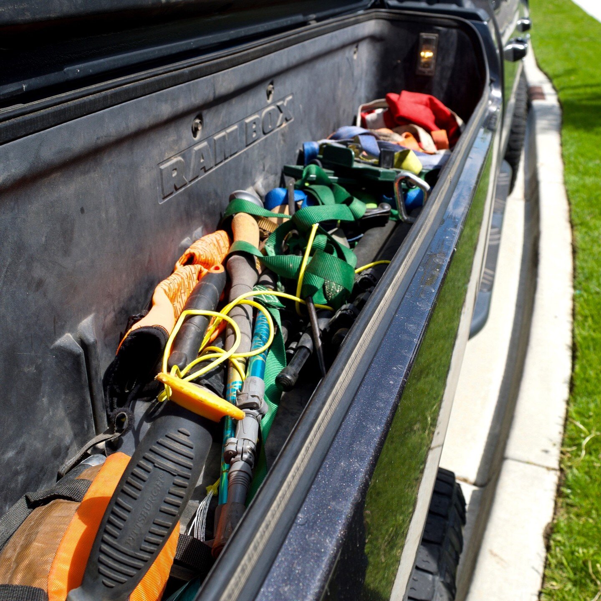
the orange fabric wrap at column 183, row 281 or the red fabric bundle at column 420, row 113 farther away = the red fabric bundle
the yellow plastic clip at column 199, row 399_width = 0.1 ft
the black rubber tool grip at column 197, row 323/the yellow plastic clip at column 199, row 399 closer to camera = the yellow plastic clip
